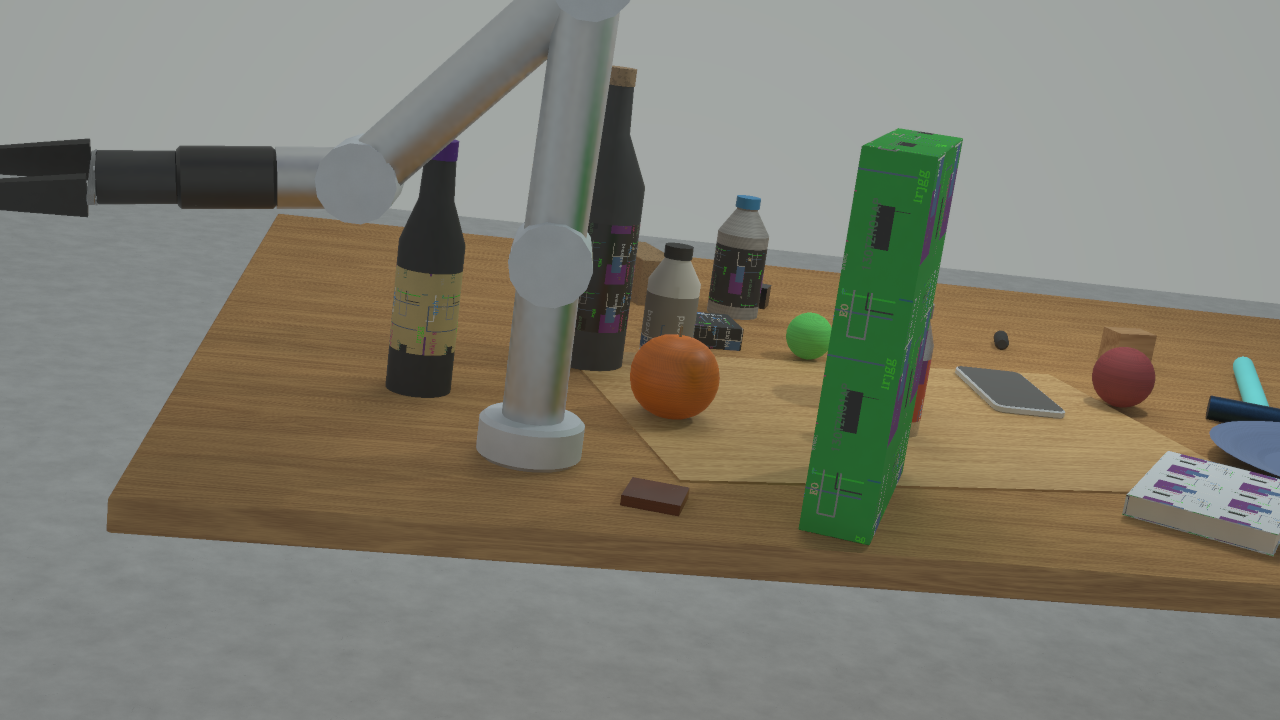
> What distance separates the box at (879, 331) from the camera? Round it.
The depth is 1.1 meters.
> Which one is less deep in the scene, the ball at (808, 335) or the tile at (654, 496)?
Looks like the tile.
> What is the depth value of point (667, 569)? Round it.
About 1.1 meters from the camera.
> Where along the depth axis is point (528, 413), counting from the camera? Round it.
Maybe 1.2 meters.
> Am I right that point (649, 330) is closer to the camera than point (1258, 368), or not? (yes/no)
Yes.
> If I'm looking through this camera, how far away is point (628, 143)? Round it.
1.5 meters from the camera.
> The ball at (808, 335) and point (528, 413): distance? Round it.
I get 0.5 meters.
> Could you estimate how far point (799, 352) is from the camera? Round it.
1.7 meters.
